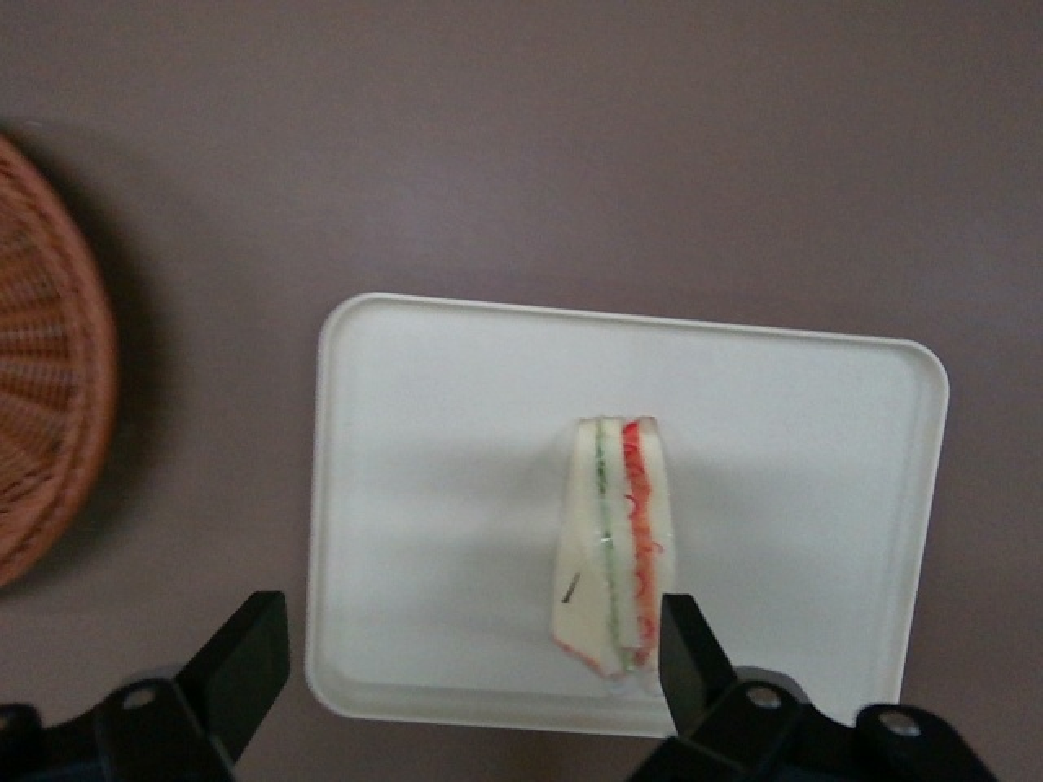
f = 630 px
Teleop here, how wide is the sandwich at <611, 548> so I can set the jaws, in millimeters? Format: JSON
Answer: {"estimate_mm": 69}
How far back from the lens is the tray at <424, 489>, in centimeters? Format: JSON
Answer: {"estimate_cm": 38.4}
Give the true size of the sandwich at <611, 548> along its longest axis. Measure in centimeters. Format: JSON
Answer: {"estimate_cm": 14.3}
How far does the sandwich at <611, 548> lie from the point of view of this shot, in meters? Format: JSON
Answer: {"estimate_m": 0.339}
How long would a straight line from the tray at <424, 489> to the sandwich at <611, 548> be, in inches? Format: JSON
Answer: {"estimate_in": 4.7}
